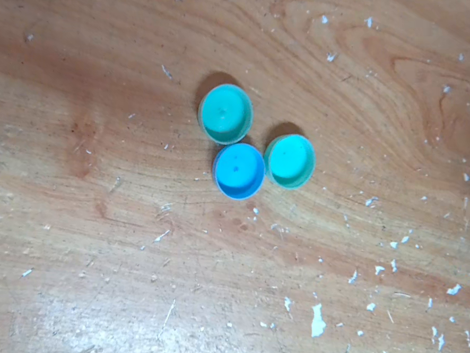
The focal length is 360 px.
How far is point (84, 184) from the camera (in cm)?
17.0
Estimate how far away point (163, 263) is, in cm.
18.6
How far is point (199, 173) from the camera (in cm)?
18.2
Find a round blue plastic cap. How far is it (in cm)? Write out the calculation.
Position in the image: (238, 169)
Opposite edges: (238, 143), (238, 199)
Size in pixels = 199 - 143 = 56 px
Physical size ≈ 2.7 cm
Distance from the camera = focal length * physical size / size in pixels = 360 * 2.7 / 56 = 17.4 cm
